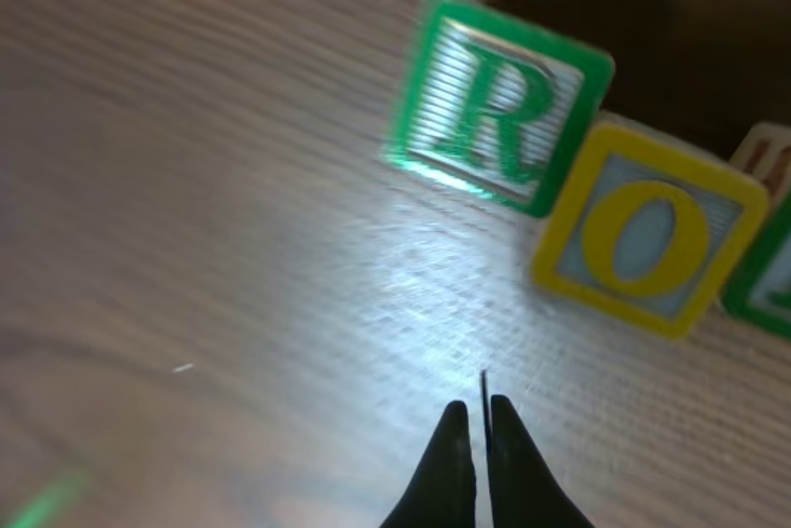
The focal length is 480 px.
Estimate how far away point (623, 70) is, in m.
0.10
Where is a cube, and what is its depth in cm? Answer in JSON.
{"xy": [657, 216], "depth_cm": 7.6}
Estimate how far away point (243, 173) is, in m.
0.12
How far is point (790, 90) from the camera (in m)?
0.09
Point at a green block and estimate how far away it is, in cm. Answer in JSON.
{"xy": [509, 82], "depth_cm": 7.3}
